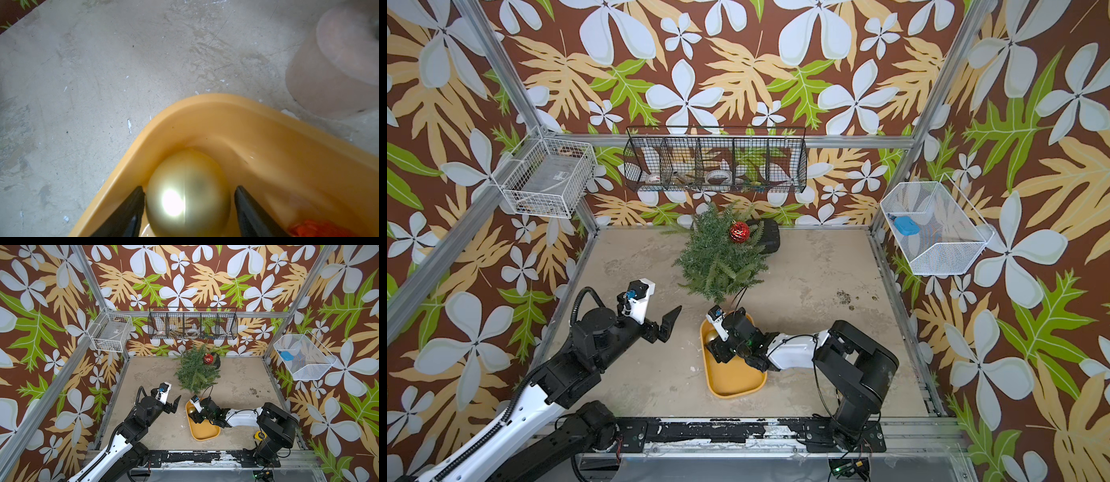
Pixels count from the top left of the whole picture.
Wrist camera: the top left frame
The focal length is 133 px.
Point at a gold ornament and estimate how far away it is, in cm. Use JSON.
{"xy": [188, 205], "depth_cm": 7.4}
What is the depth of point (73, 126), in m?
0.175
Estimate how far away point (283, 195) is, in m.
0.105
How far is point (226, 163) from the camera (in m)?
0.121
